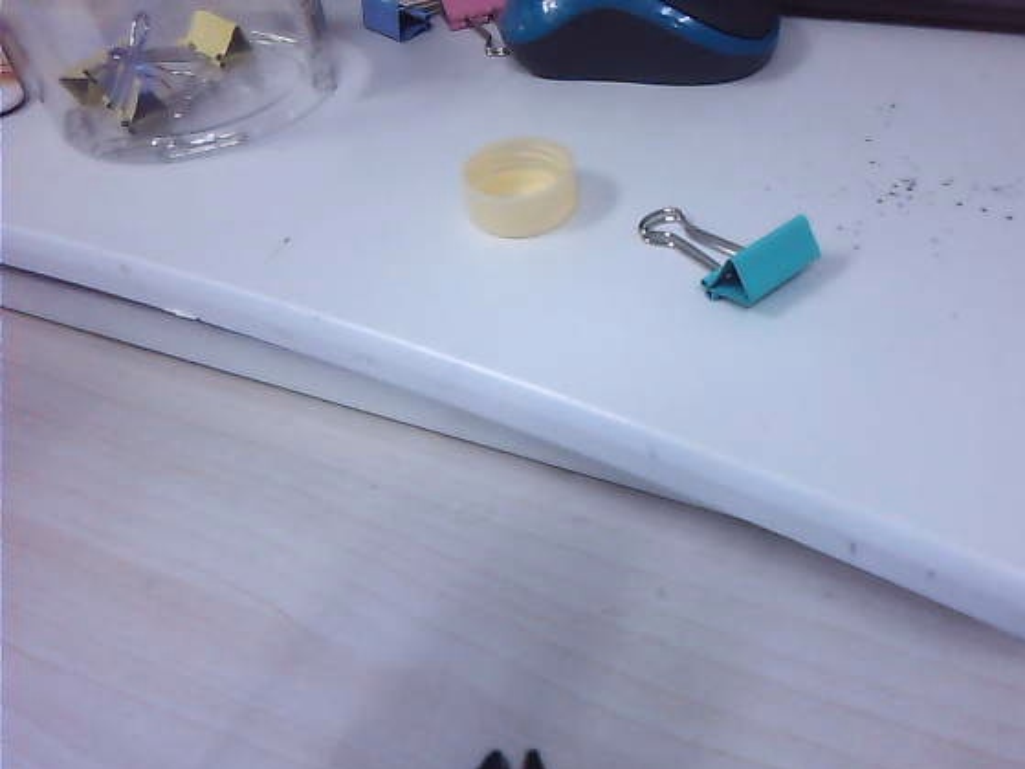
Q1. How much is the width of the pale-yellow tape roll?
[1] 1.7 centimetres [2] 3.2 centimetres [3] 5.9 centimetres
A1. [2]

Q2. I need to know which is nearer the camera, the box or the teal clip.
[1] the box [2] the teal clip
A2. [2]

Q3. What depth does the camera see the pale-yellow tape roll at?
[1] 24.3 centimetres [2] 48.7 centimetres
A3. [1]

